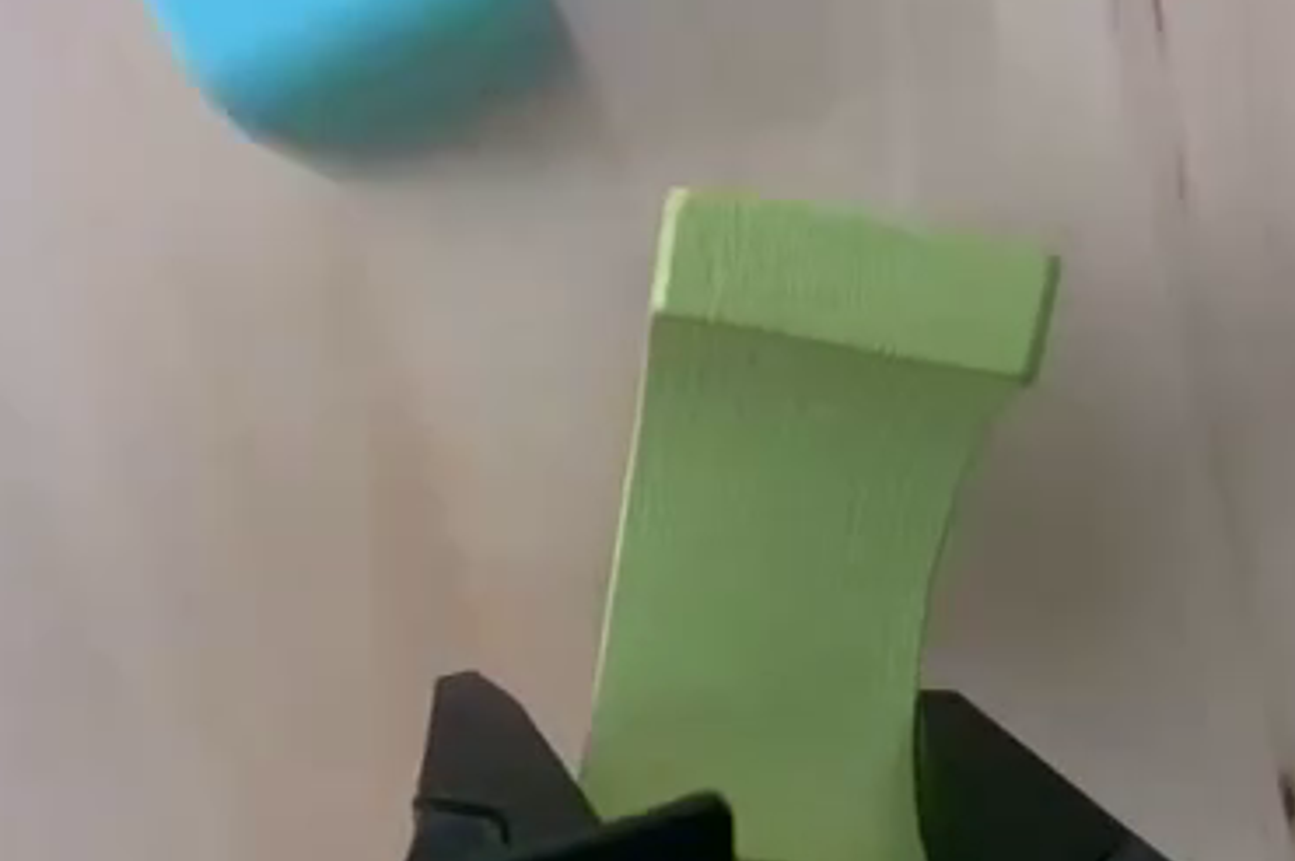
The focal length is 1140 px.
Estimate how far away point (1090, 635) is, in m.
0.131
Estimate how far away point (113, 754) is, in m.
0.129
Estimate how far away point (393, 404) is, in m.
0.123
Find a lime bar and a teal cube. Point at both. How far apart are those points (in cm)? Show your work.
Lime bar: at (796, 586), depth ~ 9.6 cm
Teal cube: at (358, 29), depth ~ 9.6 cm
Gap across the image ~ 6.0 cm
Depth gap = 9.6 - 9.6 = 0.0 cm
Distance = sqrt(gap across the image**2 + depth gap**2) = sqrt(6.0**2 + 0.0**2) = 6.0 cm
